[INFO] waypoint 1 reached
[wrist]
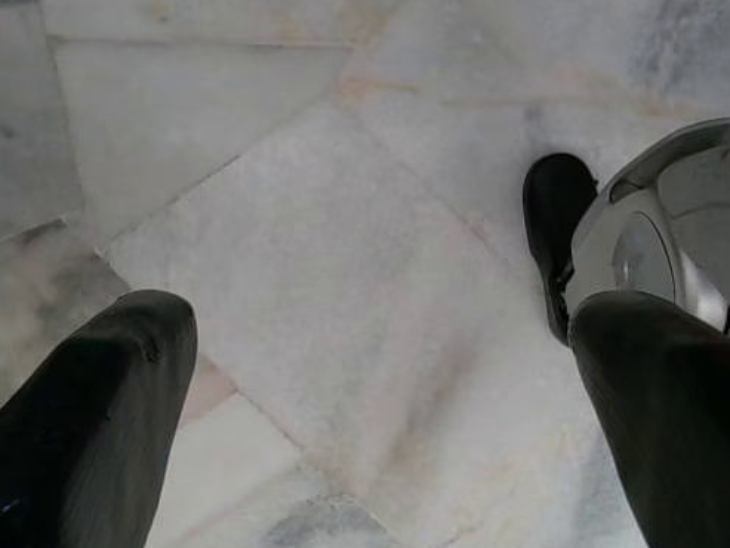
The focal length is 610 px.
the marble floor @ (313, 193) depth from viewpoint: 62 cm
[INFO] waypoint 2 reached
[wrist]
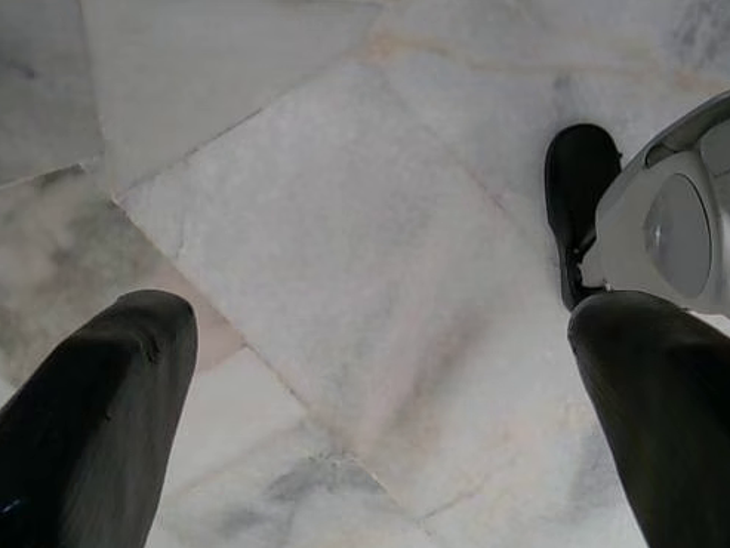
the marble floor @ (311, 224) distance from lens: 64 cm
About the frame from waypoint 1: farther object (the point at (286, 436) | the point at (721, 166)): the point at (286, 436)
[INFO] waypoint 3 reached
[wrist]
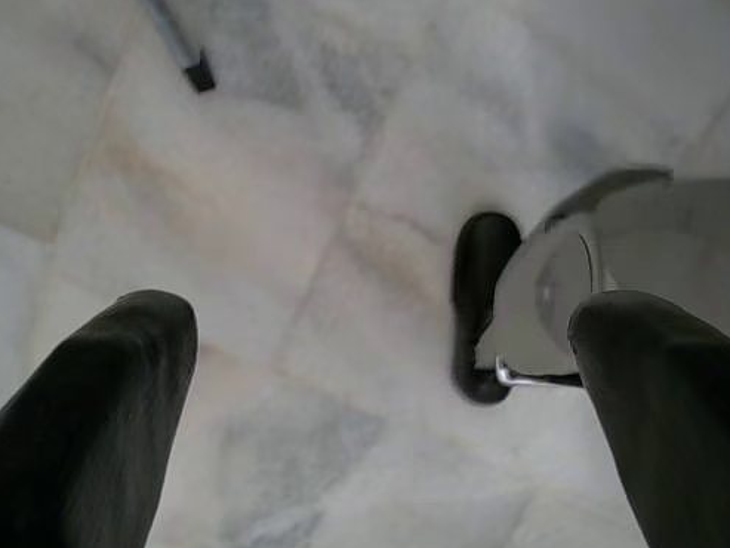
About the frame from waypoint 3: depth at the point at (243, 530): 62 cm
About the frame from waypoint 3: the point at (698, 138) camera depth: 56 cm
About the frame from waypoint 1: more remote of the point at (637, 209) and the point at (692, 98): the point at (692, 98)
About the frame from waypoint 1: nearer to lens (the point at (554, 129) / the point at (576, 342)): the point at (576, 342)
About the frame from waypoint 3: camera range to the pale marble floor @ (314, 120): 56 cm
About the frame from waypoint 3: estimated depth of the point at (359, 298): 59 cm
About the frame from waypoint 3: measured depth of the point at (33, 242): 58 cm
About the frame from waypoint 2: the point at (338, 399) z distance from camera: 68 cm
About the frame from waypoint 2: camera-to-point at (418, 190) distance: 61 cm
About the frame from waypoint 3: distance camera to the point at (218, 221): 58 cm
